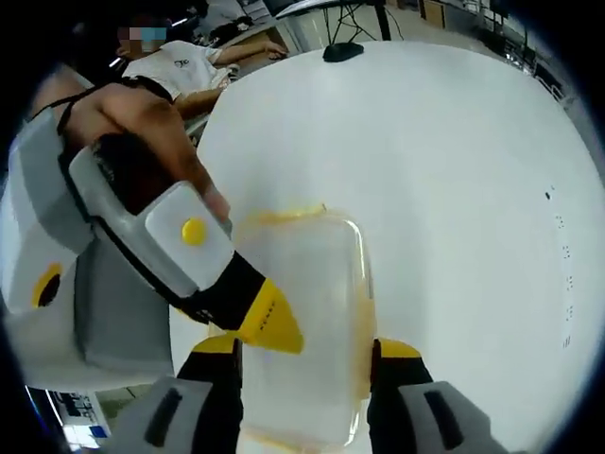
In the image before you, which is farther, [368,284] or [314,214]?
[314,214]

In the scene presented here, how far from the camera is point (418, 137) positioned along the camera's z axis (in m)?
0.192

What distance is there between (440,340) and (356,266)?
113 mm

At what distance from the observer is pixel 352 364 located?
158 mm

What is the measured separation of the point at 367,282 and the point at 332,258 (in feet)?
0.135

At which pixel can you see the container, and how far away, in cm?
(312,273), 19.6 cm

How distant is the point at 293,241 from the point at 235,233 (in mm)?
82

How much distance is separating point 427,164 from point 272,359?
0.275m

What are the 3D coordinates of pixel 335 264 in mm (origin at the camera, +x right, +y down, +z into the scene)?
(30, 22, 190)

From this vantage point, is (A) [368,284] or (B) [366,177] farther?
(B) [366,177]

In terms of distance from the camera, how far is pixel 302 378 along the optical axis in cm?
16.8

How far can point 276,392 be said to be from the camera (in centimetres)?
17.1

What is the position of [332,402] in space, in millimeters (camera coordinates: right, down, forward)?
(29, 162, 151)

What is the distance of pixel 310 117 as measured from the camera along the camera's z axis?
0.836 ft

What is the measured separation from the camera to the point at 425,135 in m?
0.189

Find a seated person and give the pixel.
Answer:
(203, 66)

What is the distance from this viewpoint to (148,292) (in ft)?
0.874

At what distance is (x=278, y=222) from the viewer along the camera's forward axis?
0.224 m

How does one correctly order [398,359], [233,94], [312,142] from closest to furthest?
[398,359], [312,142], [233,94]
